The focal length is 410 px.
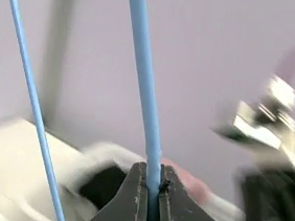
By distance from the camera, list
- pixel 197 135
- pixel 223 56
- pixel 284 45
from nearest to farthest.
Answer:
pixel 284 45 → pixel 223 56 → pixel 197 135

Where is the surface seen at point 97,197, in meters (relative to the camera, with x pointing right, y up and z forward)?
(-0.079, -0.140, 0.656)

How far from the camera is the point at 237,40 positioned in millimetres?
786

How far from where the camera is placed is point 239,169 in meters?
0.853

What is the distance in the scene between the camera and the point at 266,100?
32.9 centimetres

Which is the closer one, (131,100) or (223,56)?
(223,56)

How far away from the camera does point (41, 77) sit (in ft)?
3.391

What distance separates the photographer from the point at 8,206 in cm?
73.9

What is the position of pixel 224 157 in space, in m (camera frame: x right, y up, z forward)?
(0.165, -0.101, 0.866)

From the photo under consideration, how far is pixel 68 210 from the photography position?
0.689 meters

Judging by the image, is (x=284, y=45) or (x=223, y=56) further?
(x=223, y=56)

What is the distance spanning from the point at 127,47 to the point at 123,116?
16.4 centimetres

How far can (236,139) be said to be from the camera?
1.094 feet

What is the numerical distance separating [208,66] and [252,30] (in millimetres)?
116

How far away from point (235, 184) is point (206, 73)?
0.816 ft

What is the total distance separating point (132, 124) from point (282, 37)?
0.395 m

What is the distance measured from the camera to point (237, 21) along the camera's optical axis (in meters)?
0.777
